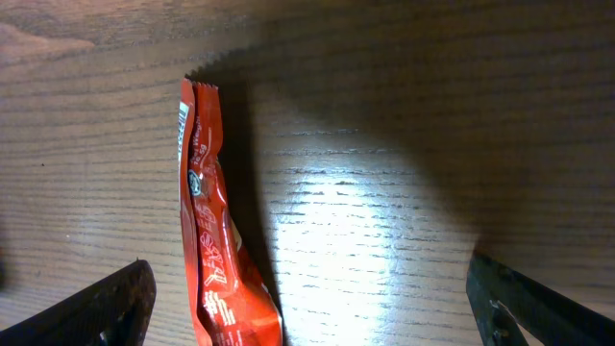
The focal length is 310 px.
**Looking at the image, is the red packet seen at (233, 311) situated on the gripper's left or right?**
Left.

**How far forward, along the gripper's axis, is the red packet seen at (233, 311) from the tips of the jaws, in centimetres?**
0.7 centimeters.

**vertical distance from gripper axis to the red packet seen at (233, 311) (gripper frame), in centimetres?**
2.0 centimeters down.

